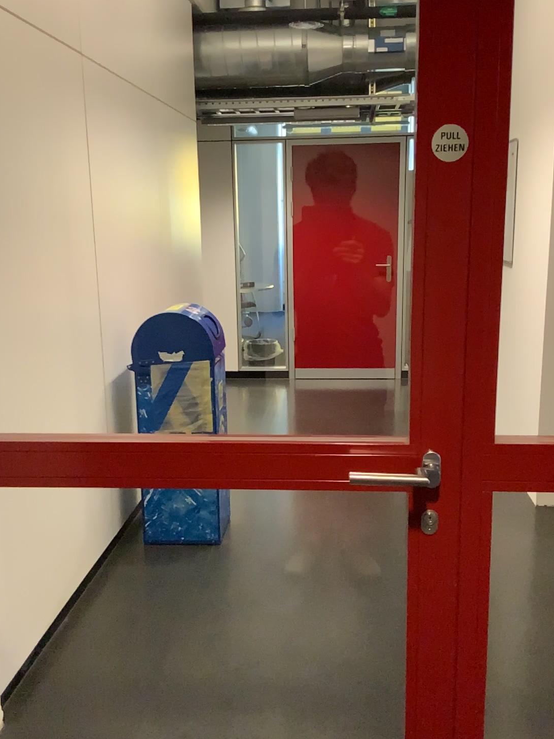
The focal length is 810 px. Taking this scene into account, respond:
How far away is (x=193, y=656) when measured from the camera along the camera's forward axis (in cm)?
280

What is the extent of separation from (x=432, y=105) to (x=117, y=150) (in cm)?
274

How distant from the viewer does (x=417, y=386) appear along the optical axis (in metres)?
1.47

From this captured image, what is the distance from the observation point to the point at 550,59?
161 inches

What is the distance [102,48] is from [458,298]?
2759 mm

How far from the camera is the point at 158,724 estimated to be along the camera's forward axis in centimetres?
241

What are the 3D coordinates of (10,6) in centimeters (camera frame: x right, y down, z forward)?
(-85, -116, 262)

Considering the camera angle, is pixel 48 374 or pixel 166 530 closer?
pixel 48 374

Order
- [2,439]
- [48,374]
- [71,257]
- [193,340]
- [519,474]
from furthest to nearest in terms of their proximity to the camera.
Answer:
[193,340] > [71,257] > [48,374] > [2,439] > [519,474]

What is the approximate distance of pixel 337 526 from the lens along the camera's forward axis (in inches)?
154

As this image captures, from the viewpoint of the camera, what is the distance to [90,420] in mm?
3432

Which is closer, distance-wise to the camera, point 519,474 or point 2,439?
point 519,474

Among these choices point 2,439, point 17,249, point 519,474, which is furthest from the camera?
point 17,249

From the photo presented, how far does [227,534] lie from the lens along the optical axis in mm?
3859

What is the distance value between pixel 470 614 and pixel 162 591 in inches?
80.0

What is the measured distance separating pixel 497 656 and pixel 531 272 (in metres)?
2.30

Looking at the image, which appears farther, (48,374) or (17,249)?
(48,374)

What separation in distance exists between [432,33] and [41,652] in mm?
2416

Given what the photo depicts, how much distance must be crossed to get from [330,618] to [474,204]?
209 centimetres

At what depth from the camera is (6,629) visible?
8.21ft

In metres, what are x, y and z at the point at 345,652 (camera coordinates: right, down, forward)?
(0.24, 0.99, 2.81)

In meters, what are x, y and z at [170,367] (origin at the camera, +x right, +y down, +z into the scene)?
(-0.48, -0.01, 3.66)

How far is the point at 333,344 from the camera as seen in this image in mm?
3178
